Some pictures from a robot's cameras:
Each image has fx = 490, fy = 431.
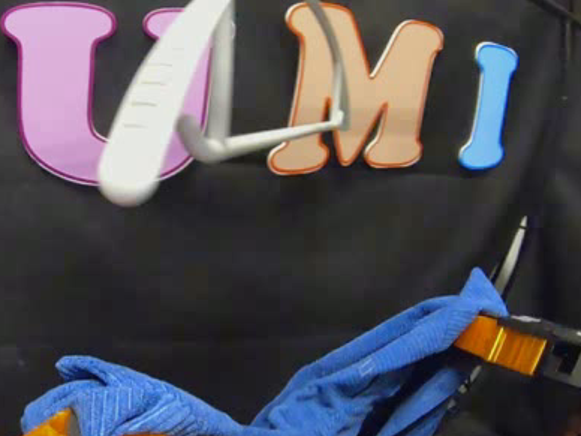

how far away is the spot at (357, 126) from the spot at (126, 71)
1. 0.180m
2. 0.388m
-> 2.
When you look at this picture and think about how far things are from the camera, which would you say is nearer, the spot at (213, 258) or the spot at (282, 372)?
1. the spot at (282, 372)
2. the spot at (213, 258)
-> 2.
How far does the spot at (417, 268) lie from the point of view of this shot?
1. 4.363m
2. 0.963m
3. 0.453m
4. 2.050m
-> 2.
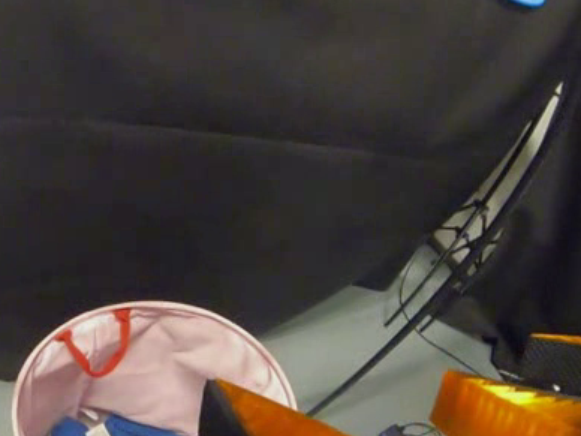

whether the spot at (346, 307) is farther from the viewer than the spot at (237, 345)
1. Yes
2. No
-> 1.
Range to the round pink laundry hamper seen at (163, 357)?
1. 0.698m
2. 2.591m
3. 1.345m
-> 1.
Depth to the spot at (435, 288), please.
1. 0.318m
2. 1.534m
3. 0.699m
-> 2.
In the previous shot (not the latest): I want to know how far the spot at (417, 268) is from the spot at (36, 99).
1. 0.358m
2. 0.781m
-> 2.
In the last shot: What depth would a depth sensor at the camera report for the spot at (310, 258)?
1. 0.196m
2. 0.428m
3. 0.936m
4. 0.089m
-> 3.
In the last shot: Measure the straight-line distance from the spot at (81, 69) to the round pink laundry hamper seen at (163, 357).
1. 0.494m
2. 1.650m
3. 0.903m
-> 1.
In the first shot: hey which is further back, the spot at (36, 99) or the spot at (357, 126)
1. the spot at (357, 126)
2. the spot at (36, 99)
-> 1.
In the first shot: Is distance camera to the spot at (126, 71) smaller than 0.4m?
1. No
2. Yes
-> 1.
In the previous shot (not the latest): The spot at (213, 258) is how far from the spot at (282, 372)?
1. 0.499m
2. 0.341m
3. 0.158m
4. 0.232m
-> 2.
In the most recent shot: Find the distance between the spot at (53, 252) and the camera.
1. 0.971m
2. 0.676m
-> 2.
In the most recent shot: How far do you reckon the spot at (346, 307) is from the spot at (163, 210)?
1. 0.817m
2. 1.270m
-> 1.
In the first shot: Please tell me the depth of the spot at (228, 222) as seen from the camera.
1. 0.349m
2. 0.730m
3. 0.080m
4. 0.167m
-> 2.
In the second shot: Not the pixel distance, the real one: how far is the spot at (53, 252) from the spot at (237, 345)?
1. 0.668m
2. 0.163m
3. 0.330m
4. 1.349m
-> 3.
